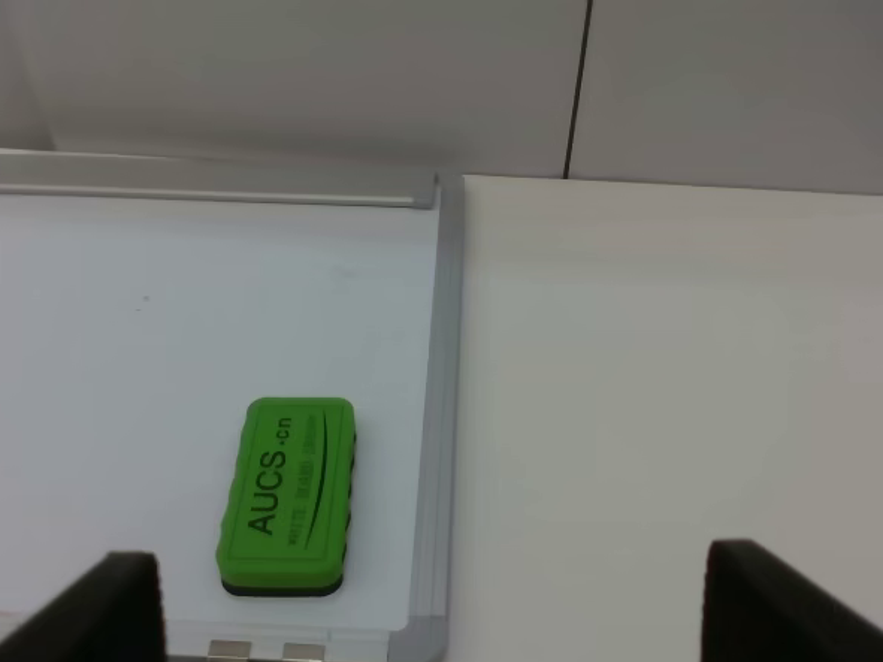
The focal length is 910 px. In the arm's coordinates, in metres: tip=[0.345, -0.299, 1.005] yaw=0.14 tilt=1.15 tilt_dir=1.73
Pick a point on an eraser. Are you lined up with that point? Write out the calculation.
Eraser: pixel (287, 495)
Spot straight below the gripper: below the image
Error right in the image ≈ -0.060 m
Error up in the image ≈ 0.194 m
Image right, in the arm's axes = (cos(yaw), sin(yaw)) = (cos(0.14), sin(0.14)) = (0.990, 0.140)
Image up, in the arm's axes = (-sin(yaw), cos(yaw)) = (-0.140, 0.990)
Move = error right · image right + error up · image up = -0.060 · (0.990, 0.140) + 0.194 · (-0.140, 0.990) = (-0.087, 0.184) m
New position = tip + move = (0.345, -0.299) + (-0.087, 0.184) = (0.258, -0.115) m
Distance to move = √((-0.087)² + 0.184²) = 0.204 m
Lined up (within 0.02 m)? 0.204 ≥ 0.02, so no
